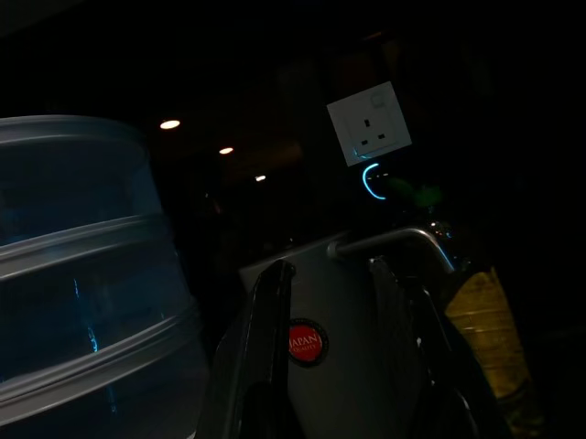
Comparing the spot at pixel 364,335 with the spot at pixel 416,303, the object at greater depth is the spot at pixel 364,335.
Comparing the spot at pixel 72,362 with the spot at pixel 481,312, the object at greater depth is the spot at pixel 481,312.
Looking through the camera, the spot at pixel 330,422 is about 34.4 centimeters away.
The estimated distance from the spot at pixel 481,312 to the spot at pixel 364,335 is 13.1 centimeters.
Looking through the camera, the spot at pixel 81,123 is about 33.6 centimeters away.
